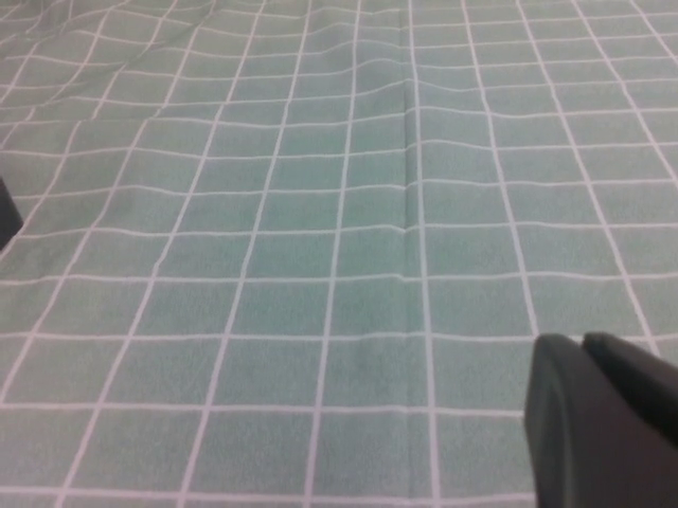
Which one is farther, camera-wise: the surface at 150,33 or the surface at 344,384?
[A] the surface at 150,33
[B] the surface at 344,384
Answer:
[A] the surface at 150,33
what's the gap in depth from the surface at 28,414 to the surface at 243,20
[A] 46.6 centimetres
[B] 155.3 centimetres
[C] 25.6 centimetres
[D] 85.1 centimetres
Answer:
[C] 25.6 centimetres
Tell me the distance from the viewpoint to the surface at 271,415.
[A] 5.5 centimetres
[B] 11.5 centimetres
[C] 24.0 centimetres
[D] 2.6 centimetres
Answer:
[C] 24.0 centimetres
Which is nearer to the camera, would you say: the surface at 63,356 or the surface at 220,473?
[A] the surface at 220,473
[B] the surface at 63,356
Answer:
[A] the surface at 220,473
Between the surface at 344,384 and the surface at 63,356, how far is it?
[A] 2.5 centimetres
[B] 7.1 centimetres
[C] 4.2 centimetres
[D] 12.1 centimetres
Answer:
[D] 12.1 centimetres
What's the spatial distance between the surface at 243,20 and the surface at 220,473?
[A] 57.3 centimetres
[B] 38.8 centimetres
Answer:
[B] 38.8 centimetres
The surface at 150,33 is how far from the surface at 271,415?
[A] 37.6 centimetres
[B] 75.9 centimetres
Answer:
[A] 37.6 centimetres
